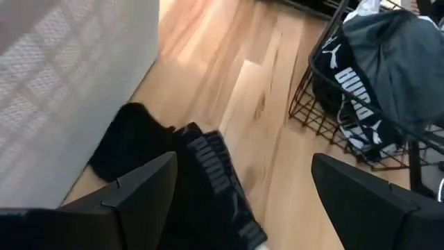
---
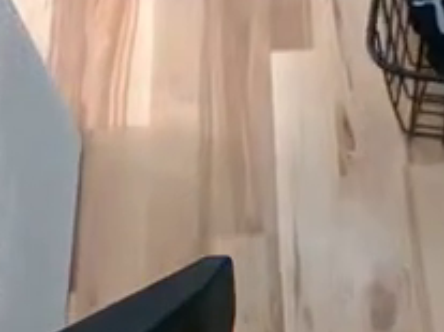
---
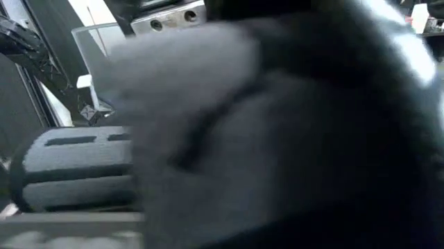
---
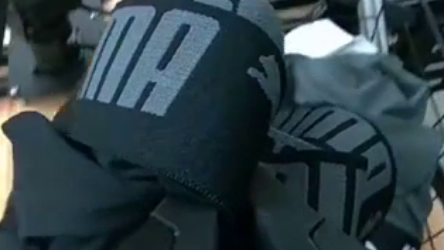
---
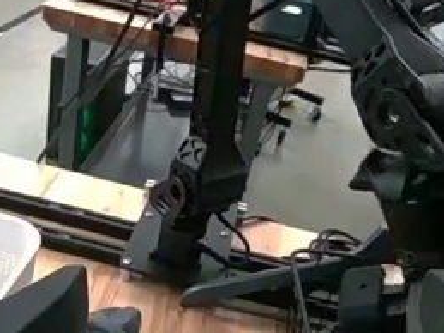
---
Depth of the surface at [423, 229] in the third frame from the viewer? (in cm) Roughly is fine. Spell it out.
four centimetres
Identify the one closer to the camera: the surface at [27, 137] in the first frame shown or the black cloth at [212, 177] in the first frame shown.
the surface at [27, 137] in the first frame shown
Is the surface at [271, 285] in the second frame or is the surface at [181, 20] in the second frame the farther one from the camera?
the surface at [181, 20] in the second frame
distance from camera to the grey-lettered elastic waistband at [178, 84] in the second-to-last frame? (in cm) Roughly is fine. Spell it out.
nine centimetres
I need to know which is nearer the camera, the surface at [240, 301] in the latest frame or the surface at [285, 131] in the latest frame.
the surface at [240, 301] in the latest frame
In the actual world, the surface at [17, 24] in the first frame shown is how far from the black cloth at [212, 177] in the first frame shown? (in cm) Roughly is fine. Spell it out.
twenty-three centimetres
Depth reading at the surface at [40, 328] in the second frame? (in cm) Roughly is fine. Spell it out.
forty-two centimetres
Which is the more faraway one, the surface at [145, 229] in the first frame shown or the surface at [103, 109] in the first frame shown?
the surface at [103, 109] in the first frame shown
